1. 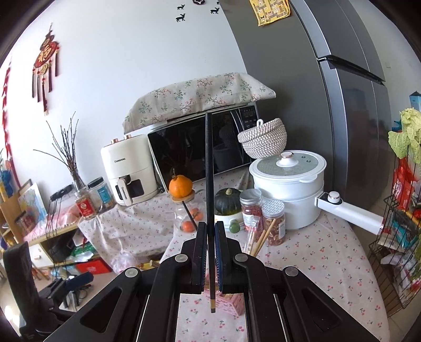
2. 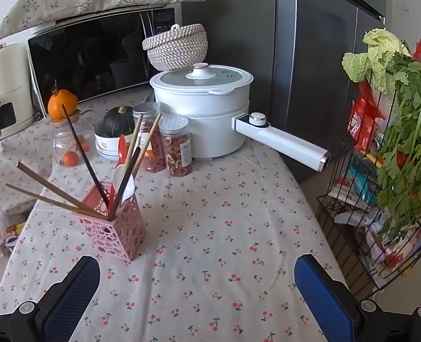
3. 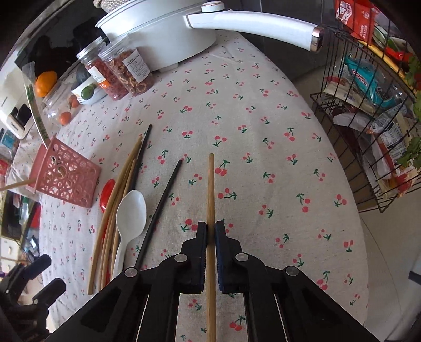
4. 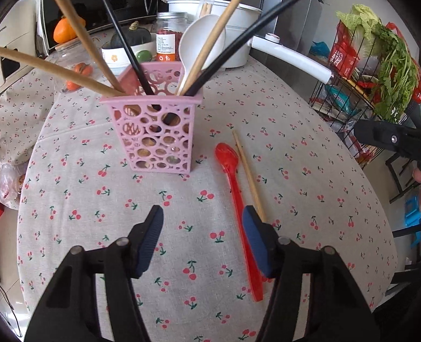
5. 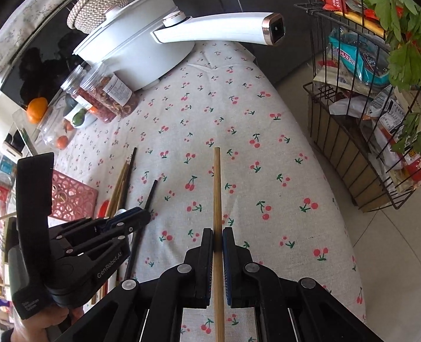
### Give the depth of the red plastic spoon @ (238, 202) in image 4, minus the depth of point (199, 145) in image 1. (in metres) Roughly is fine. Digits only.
-0.44

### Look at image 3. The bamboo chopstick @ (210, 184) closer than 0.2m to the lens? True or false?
true

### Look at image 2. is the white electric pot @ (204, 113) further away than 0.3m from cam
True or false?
true

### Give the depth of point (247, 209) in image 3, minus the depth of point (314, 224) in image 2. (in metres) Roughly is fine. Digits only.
-0.24

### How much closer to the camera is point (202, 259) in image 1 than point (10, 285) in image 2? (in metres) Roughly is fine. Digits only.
0.18

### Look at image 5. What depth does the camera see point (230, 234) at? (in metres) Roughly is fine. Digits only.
0.11

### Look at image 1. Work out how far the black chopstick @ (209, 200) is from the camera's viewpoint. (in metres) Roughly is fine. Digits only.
0.11

